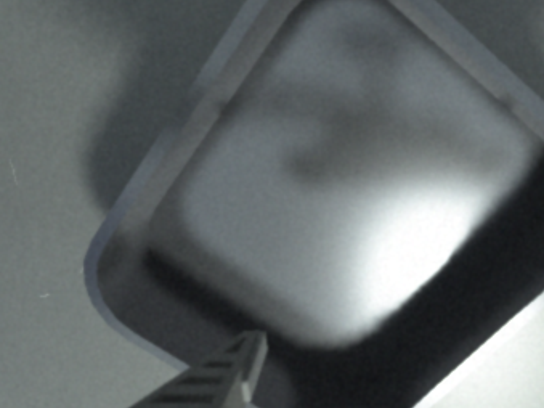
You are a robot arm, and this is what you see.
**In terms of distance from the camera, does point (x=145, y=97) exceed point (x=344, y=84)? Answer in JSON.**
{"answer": true}

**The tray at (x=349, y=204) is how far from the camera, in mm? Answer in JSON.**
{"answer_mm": 187}

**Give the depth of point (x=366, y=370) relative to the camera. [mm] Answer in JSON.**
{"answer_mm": 219}

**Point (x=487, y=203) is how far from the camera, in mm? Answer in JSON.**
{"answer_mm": 171}

